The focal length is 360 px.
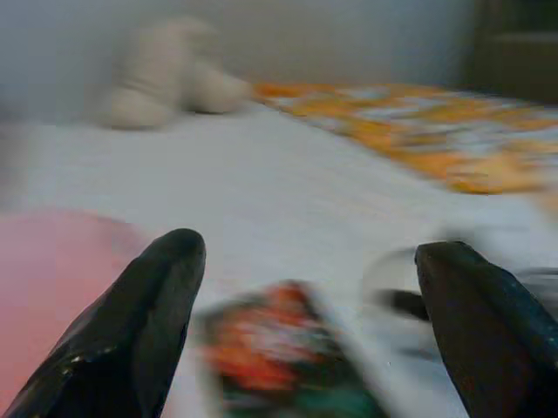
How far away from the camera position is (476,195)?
25.35 inches

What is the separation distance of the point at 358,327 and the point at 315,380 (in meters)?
0.09

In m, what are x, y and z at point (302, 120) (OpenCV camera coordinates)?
(0.056, -0.238, 0.947)

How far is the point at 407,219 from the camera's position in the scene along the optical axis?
571 millimetres

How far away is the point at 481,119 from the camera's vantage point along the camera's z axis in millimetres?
959

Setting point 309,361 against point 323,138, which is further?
point 323,138

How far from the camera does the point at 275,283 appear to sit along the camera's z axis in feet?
1.45

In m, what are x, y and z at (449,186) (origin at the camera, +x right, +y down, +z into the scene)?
(0.316, -0.044, 0.670)

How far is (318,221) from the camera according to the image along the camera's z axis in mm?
564

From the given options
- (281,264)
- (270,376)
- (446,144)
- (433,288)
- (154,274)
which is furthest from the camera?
(446,144)

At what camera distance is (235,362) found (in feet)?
1.10

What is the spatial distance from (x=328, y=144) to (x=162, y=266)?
79.0 cm

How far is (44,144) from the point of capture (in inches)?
32.75

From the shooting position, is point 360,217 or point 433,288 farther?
point 360,217

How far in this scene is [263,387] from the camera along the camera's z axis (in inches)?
12.41

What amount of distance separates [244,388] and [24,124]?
37.06 inches

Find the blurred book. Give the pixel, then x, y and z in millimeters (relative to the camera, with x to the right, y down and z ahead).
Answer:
[280,367], at (-1, 146, 330)
